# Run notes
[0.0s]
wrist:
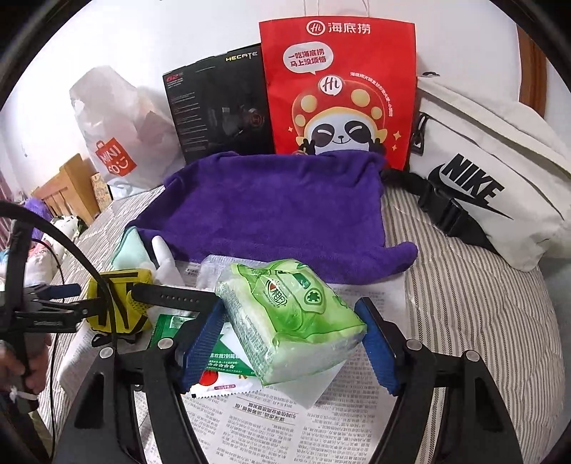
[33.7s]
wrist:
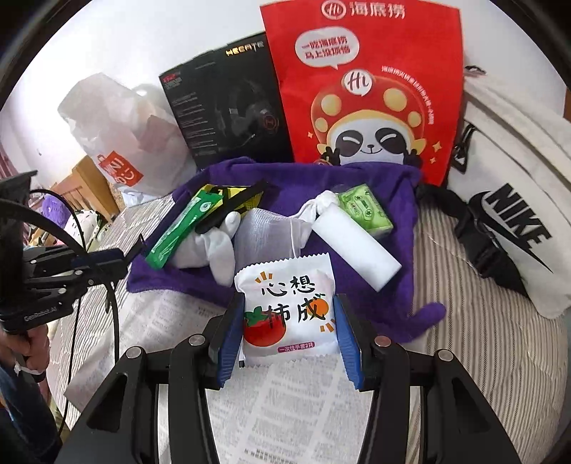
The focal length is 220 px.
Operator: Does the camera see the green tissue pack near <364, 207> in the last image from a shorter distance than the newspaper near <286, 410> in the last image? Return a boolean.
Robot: false
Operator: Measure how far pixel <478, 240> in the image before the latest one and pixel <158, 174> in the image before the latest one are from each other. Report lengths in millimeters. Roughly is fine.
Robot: 591
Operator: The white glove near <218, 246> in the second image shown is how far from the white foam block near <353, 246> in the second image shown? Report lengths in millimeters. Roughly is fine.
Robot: 148
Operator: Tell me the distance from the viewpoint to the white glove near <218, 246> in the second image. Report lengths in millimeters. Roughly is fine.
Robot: 240
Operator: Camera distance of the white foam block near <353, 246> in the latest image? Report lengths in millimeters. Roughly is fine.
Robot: 180
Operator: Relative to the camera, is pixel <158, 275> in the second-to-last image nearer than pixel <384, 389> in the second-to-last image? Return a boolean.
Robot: false
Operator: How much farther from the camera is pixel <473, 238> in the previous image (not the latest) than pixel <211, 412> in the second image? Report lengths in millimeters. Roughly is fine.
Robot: 67
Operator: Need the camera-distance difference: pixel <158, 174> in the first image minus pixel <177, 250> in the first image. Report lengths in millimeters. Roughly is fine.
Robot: 157
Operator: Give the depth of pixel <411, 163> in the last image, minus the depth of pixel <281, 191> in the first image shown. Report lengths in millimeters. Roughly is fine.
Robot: -80
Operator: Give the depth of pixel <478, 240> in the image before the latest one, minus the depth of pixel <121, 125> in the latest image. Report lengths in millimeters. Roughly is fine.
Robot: -36
